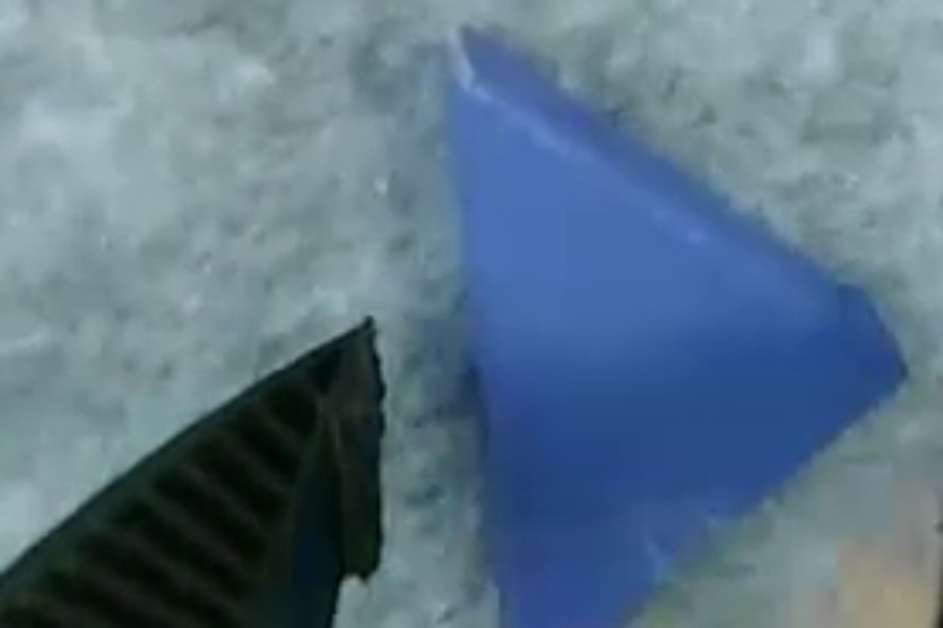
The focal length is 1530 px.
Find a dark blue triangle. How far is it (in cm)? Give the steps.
Position in the image: (632, 354)
Endpoints: (468, 366), (891, 326)
Apparent size = sqrt((891 - 468)^2 + (366 - 326)^2) = 425 px
Real size: about 3.3 cm
Distance = focal length * real size / apparent size = 1530 * 3.3 / 425 = 11.9 cm
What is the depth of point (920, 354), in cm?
12.8
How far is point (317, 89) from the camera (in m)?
0.110
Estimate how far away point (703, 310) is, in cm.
11.4
